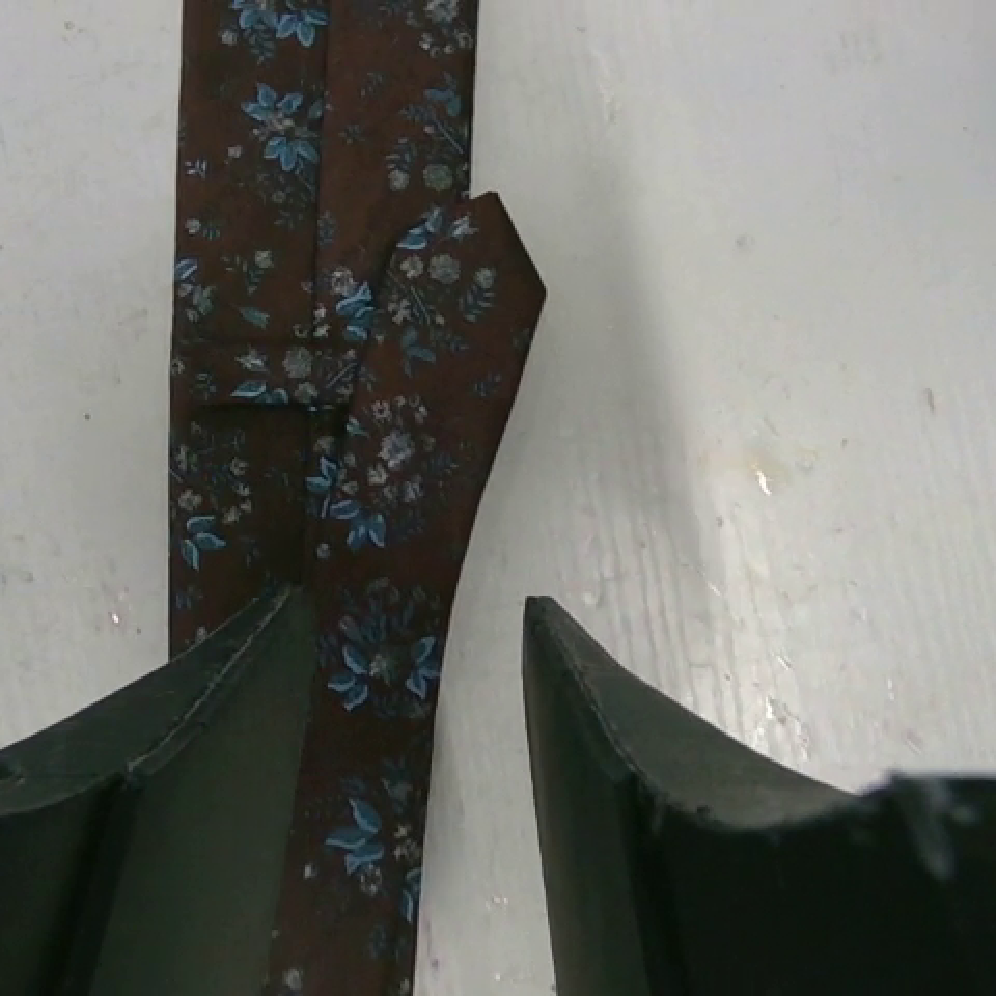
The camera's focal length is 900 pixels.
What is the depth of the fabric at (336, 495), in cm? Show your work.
Actual size ≈ 6.9 cm
Opposite edges: (171, 492), (478, 499)
Size in the image = √((478 - 171)² + (499 - 492)²) = 307 px
Depth = focal length × actual size / size in the image = 900 × 6.9 / 307 = 20.2 cm
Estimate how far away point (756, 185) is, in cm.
21.1
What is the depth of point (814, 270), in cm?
21.1
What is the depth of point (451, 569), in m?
0.193
